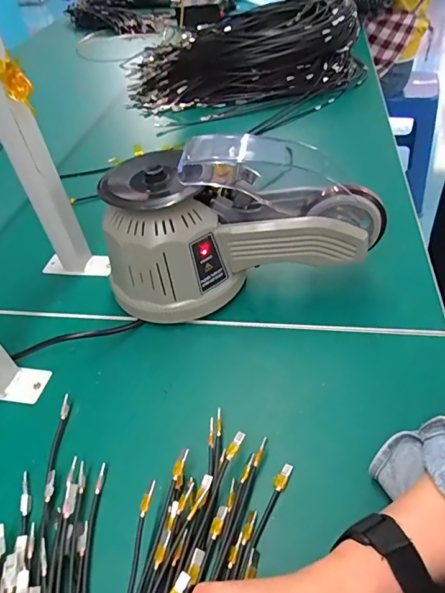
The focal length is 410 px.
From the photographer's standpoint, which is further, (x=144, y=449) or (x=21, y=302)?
(x=21, y=302)

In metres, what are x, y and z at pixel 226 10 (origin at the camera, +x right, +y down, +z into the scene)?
(0.015, -1.060, 1.527)

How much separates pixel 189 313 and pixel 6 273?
0.962 feet

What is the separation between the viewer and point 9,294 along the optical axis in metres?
0.548

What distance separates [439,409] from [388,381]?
4.9 centimetres

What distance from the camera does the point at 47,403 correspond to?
41.4 cm

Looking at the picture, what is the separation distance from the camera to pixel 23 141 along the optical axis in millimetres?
427

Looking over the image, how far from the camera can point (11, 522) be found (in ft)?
1.083

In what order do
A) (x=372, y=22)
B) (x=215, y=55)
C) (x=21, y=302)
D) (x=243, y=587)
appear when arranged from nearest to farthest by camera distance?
(x=243, y=587) → (x=21, y=302) → (x=215, y=55) → (x=372, y=22)

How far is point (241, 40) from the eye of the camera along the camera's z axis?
3.031 ft

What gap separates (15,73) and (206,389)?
35.8 cm

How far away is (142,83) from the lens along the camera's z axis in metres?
1.022

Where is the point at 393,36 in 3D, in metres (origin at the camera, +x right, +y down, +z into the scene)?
(0.565, -0.860, 1.366)

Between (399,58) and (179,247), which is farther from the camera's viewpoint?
(399,58)

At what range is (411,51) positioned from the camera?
1.436 metres

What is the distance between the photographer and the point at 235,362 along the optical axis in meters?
0.439

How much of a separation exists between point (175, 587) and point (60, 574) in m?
0.089

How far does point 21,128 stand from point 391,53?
4.667 ft

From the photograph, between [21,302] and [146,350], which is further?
[21,302]

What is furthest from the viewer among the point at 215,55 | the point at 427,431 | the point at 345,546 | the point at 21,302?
the point at 215,55

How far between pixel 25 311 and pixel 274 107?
672 millimetres

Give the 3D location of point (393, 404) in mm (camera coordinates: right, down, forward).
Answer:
(163, 103, 393)

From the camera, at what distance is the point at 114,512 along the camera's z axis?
0.373m
